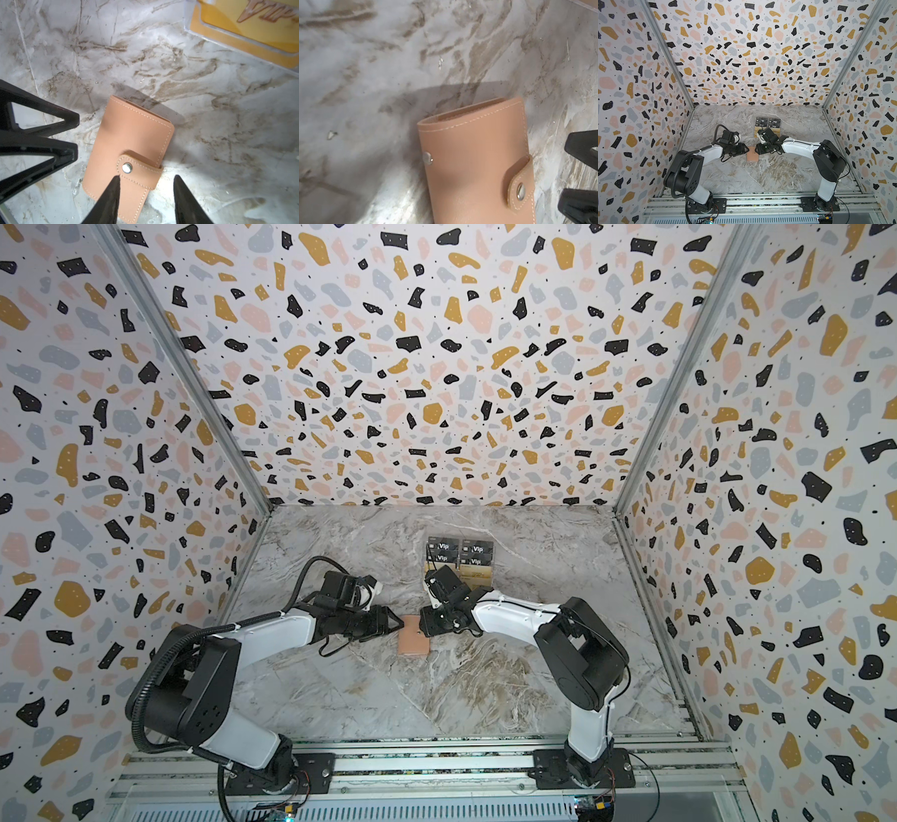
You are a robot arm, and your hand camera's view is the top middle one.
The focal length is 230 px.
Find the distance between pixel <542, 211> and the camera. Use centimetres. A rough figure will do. Estimated at 20cm.
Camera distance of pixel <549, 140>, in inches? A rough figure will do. Around 8in.
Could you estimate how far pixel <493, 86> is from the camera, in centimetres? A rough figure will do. Pixel <493, 86> sits about 15cm away.
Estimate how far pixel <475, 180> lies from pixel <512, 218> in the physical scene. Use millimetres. 46mm or so.
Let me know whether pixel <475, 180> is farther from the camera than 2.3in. yes
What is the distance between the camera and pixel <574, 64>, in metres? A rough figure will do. Around 0.22m.
